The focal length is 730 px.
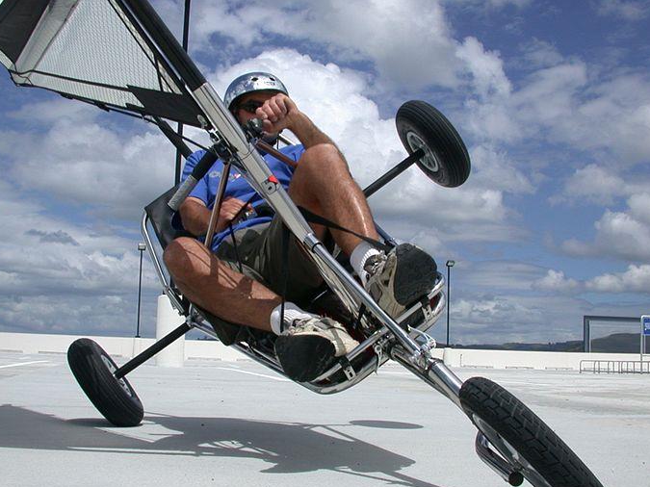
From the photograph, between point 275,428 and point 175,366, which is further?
point 175,366

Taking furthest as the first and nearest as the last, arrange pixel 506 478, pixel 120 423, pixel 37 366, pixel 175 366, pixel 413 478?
pixel 175 366 → pixel 37 366 → pixel 120 423 → pixel 413 478 → pixel 506 478

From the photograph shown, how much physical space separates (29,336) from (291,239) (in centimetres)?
2978

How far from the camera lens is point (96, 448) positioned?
3271mm

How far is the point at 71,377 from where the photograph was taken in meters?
8.65

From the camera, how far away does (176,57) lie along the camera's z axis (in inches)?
114

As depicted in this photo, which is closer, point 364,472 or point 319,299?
point 364,472

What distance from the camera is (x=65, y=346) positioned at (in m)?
29.7

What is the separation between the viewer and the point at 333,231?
298cm

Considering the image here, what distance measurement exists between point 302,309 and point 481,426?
1.19 m

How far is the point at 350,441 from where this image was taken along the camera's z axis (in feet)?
12.5

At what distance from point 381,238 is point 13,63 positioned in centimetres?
287

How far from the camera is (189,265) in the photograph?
319cm

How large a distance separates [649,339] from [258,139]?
143 feet

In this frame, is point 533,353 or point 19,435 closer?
point 19,435

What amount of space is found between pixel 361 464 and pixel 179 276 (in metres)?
1.14

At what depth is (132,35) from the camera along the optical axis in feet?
11.5

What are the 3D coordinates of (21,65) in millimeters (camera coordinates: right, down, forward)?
(-1932, -1132, 4631)

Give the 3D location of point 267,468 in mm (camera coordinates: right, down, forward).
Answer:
(-232, 904, 2915)

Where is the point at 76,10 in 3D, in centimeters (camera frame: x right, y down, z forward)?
(-135, -127, 397)

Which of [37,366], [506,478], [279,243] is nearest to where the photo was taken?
[506,478]

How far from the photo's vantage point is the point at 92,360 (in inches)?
173

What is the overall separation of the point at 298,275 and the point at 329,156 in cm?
58
